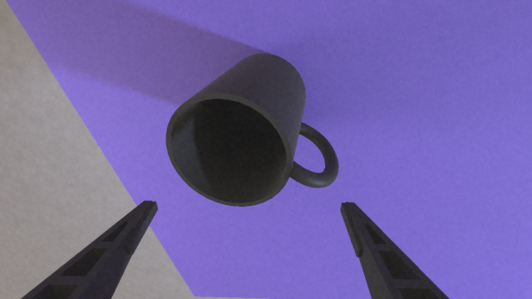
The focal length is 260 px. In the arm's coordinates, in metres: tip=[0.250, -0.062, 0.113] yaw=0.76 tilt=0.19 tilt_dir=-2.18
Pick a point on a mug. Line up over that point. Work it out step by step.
Mug: pixel (243, 139)
Where the gripper would land: (282, 116)
Error right in the image: about -0.030 m
Error up in the image: about -0.014 m
Image right, in the arm's axes = (cos(yaw), sin(yaw)) = (cos(0.76), sin(0.76)) = (0.725, 0.689)
Image up, in the arm's axes = (-sin(yaw), cos(yaw)) = (-0.689, 0.725)
Move = error right * image right + error up * image up = -0.030 * (0.725, 0.689) + (-0.014) * (-0.689, 0.725) = (-0.012, -0.031) m
Goal = tip + move = (0.250, -0.062) + (-0.012, -0.031) = (0.238, -0.093) m
Length of the move = sqrt((-0.012)^2 + (-0.031)^2) = 0.033 m
Lined up before moving (within 0.02 m)? 0.033 >= 0.02, so no
